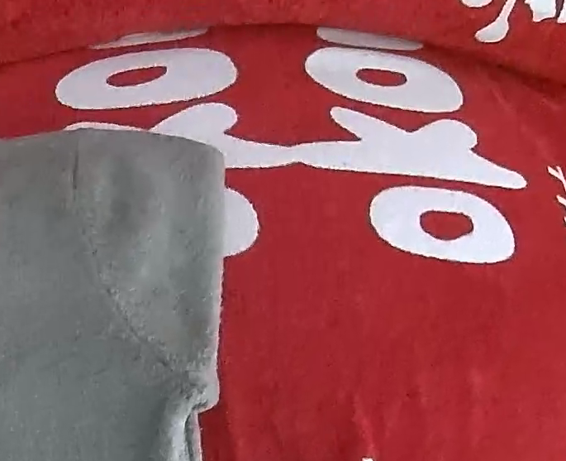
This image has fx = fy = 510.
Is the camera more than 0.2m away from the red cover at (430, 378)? yes
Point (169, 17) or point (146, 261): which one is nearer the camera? point (146, 261)
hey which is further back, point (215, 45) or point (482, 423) point (215, 45)
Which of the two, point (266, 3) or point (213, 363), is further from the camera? point (266, 3)
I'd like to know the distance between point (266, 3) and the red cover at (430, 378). 0.290m
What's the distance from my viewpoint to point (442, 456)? 0.297m
